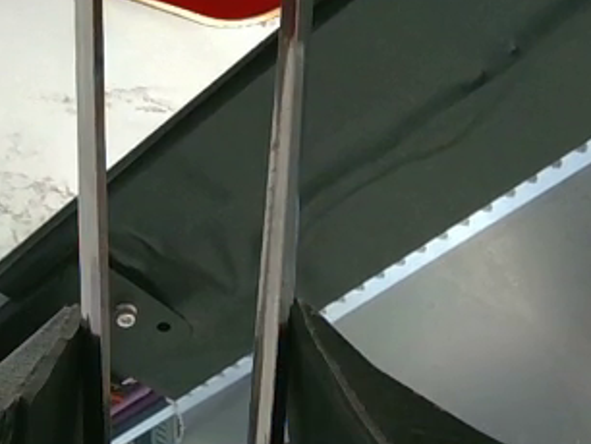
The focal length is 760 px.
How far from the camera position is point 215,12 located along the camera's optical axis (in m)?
0.24

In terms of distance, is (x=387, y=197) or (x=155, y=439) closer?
(x=387, y=197)

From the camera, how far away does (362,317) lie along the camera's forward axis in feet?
1.22

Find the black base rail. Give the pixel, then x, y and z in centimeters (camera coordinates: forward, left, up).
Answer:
(491, 45), at (28.2, -6.9, 6.3)

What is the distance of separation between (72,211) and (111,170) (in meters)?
0.03

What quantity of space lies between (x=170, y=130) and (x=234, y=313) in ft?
0.33

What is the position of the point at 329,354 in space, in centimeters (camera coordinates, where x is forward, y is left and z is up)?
(11.3, -0.5, -1.9)

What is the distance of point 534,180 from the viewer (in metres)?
0.33

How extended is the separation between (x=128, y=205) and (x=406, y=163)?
113 mm

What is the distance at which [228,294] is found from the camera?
13.48 inches

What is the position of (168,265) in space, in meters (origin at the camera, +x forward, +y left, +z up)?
(0.328, 0.056, -0.019)

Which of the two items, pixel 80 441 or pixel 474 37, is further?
pixel 474 37

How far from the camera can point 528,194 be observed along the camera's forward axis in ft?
1.09

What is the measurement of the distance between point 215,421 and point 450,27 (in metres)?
0.24

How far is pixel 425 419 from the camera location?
0.298 feet

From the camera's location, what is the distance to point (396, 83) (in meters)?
0.29

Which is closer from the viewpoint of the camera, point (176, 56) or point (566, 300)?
point (176, 56)

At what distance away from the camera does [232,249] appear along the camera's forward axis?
1.068ft
